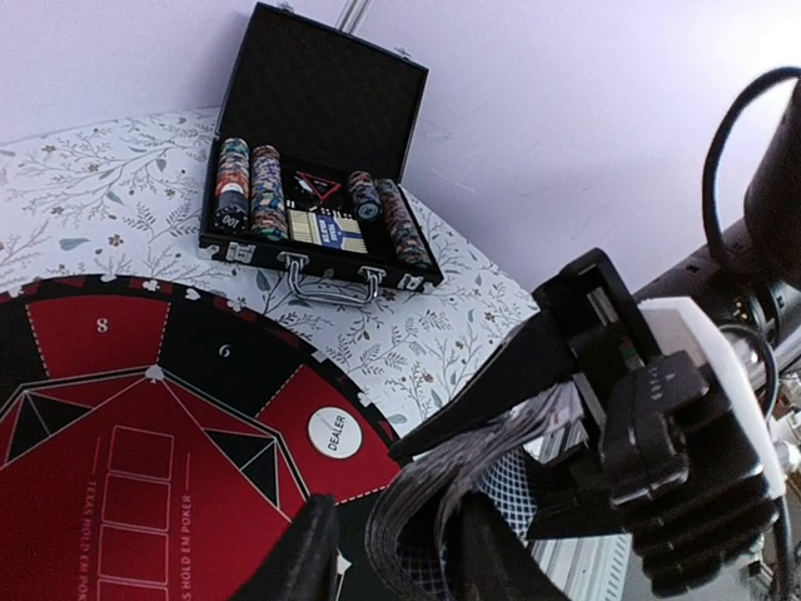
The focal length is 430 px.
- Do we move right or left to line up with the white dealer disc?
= left
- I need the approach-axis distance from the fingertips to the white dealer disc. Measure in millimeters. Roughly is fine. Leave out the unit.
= 198
